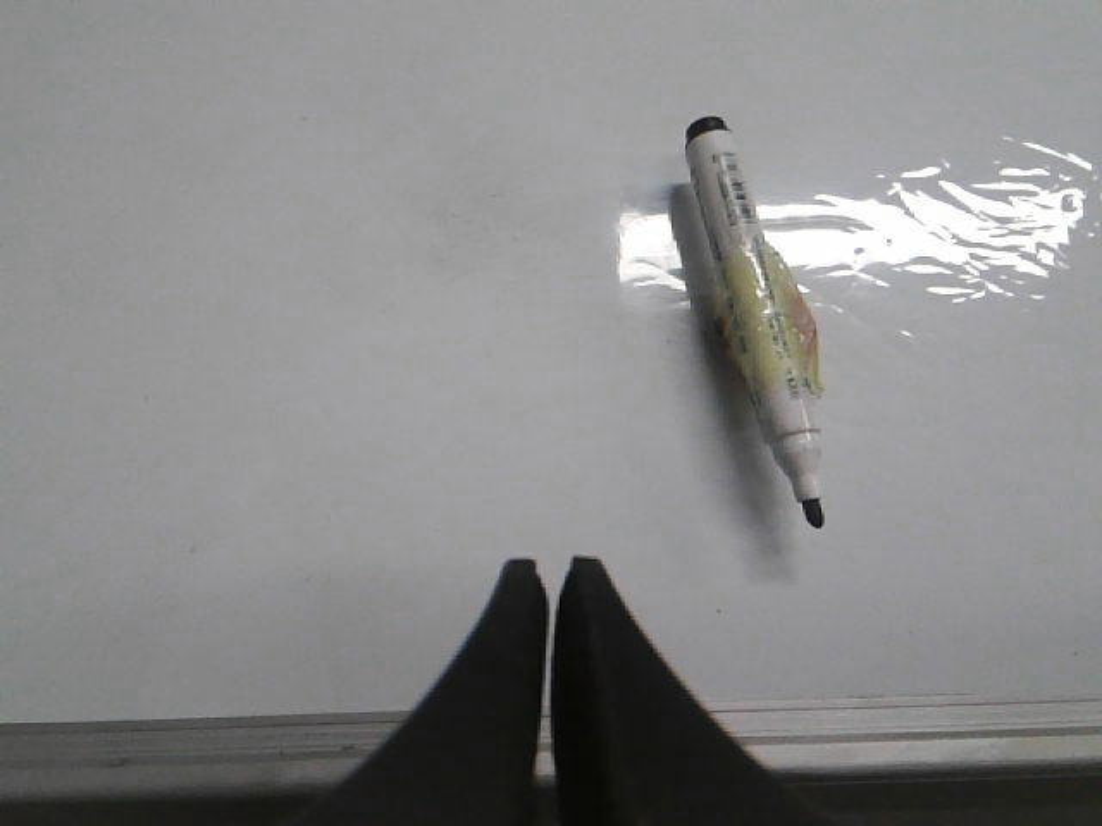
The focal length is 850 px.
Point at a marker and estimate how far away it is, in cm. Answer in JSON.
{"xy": [760, 308], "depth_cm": 24.6}
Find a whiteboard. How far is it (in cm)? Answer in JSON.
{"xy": [353, 345], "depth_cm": 26.7}
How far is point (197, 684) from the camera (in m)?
0.233
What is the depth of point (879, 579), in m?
0.245
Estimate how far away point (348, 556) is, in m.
0.245
